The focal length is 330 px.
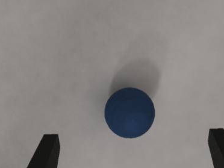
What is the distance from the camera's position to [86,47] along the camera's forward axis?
0.266 meters

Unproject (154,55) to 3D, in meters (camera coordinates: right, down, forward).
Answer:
(0.036, -0.024, 0.281)

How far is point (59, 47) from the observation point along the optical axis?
10.29 inches

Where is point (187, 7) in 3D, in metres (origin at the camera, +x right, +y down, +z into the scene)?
(0.062, -0.064, 0.273)

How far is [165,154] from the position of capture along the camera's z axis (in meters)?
0.316

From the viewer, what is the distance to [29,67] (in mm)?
261

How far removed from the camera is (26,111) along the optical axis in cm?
27.2

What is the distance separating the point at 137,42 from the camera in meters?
0.274

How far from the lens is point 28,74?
263 millimetres

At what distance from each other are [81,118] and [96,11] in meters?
0.090

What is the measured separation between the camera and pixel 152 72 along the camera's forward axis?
286 millimetres

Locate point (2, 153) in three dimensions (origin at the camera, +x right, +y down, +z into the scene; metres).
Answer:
(-0.088, 0.056, 0.279)

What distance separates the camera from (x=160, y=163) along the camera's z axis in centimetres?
31.8
